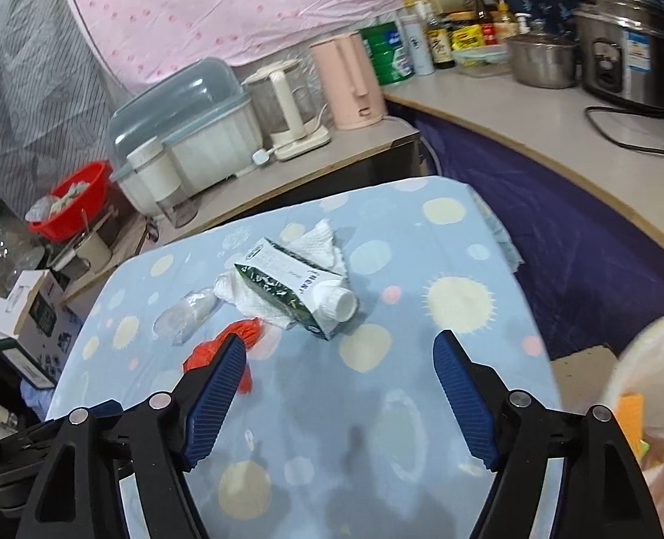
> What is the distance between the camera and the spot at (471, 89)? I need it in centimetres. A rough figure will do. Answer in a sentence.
Measured from the camera, the spot at (471, 89) is 56 centimetres away.
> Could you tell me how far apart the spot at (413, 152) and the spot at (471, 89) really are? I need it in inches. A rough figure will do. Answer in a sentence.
The direct distance between the spot at (413, 152) and the spot at (471, 89) works out to 8 inches.
